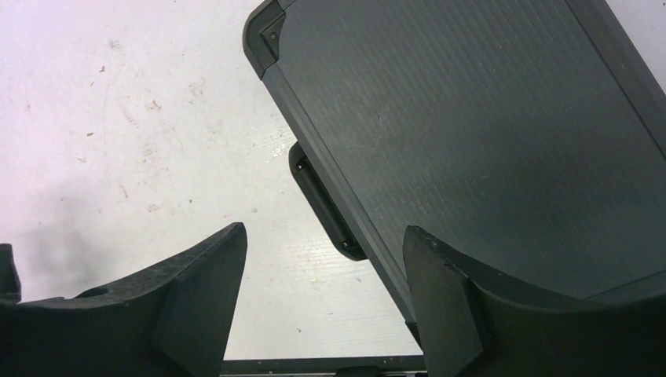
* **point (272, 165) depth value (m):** 0.392
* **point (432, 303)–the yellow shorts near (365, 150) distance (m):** Not in this picture
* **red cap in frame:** No
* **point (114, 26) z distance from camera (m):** 0.428
